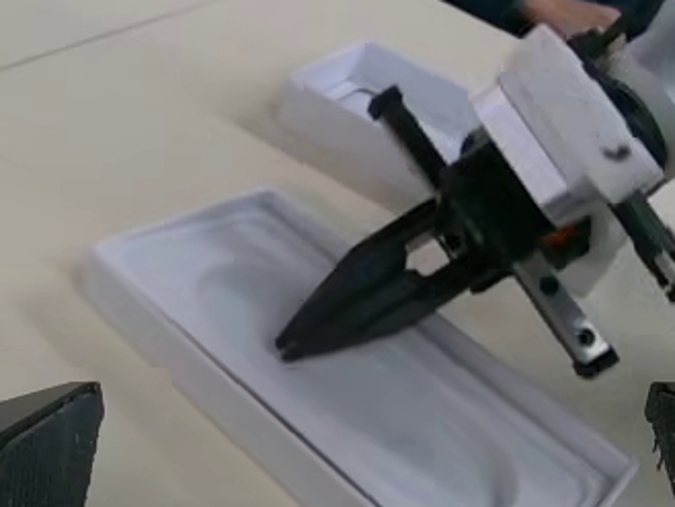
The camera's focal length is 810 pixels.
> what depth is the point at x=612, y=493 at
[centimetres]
26.1 centimetres.
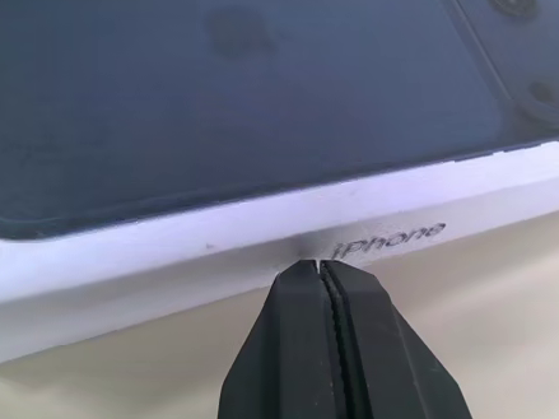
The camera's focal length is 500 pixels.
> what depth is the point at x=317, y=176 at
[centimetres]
9.1 centimetres.
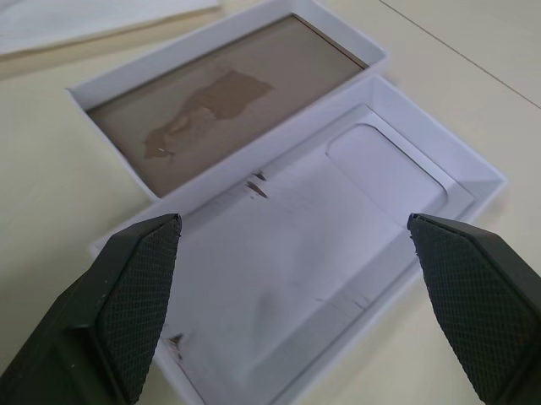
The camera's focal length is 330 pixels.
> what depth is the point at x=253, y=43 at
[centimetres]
24.1 centimetres.
